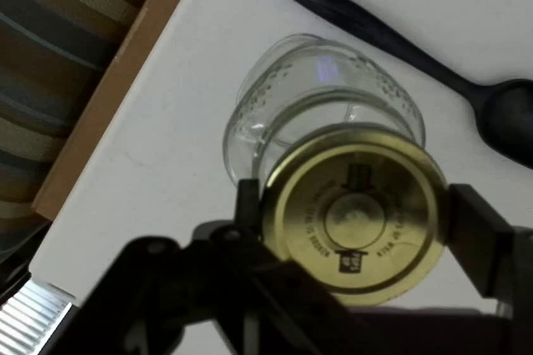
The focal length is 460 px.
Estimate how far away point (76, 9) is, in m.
0.351
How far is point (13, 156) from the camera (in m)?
0.394
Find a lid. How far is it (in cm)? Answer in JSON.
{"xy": [356, 187], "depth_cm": 15.2}
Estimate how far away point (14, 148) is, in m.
0.391
